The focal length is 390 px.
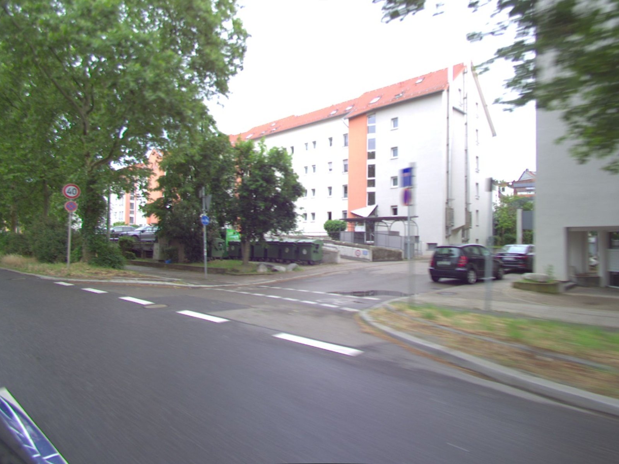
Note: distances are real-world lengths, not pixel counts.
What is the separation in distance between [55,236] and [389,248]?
20.8 metres

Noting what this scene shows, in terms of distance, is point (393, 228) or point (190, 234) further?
point (393, 228)

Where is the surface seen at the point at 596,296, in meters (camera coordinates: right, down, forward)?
(9.41, 2.06, 12.28)

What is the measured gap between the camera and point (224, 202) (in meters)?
19.1

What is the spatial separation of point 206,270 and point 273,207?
4735 mm

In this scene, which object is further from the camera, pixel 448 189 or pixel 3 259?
pixel 448 189

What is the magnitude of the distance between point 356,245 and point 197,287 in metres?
17.9

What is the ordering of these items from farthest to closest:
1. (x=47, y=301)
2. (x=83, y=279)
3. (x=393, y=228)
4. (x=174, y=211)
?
1. (x=393, y=228)
2. (x=174, y=211)
3. (x=83, y=279)
4. (x=47, y=301)

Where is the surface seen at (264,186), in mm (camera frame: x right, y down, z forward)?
(-2106, -2050, 18067)

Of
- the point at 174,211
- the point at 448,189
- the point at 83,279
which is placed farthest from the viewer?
the point at 448,189

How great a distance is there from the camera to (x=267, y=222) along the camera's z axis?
19234 mm

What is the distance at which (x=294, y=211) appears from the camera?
799 inches

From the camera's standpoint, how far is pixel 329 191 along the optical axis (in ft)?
140

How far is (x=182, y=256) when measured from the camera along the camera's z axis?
2695 centimetres

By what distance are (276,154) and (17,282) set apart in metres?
11.4

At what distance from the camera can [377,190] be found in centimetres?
3658

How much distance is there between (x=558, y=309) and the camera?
8.94 meters

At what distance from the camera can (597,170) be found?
12682 mm

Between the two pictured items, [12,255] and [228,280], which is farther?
[12,255]

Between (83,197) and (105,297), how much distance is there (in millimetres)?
11997

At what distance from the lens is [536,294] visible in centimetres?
1203

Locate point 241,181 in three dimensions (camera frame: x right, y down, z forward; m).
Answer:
(-3.55, -2.61, 20.49)

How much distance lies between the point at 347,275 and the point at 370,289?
4865 millimetres
